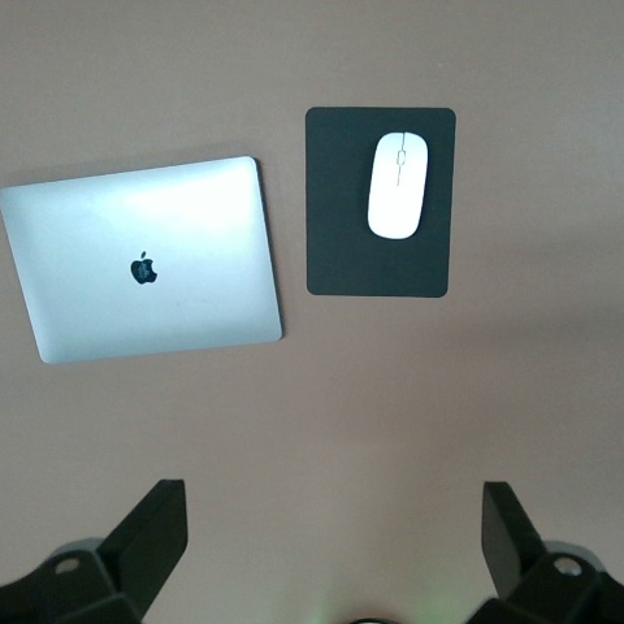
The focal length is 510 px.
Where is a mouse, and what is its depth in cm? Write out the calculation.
Pixel: (401, 161)
Edges: (391, 239), (403, 133)
Apparent size = √((403 - 391)² + (239 - 133)²) = 107 px
True size ≈ 11.4 cm
Depth = focal length × true size / apparent size = 510 × 11.4 / 107 = 54.3 cm
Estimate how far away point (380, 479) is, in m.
0.646
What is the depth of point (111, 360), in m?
0.622
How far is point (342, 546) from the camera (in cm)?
67.0
